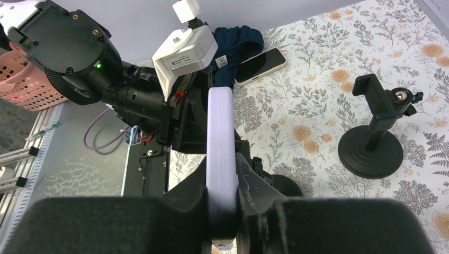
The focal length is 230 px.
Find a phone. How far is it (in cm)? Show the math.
Pixel: (264, 63)
Edge pixels: (236, 76), (283, 54)
Size in pixels = √((283 − 236)² + (76 − 54)²) = 52 px
Physical size ≈ 14.2 cm
Distance = focal length × physical size / size in pixels = 230 × 14.2 / 52 = 62.8 cm
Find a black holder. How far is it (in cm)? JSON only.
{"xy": [370, 147], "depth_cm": 43.1}
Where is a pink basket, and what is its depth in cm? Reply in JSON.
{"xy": [27, 90], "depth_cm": 78.8}
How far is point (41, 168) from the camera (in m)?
0.732
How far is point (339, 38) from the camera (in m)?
0.616
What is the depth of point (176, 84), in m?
0.232
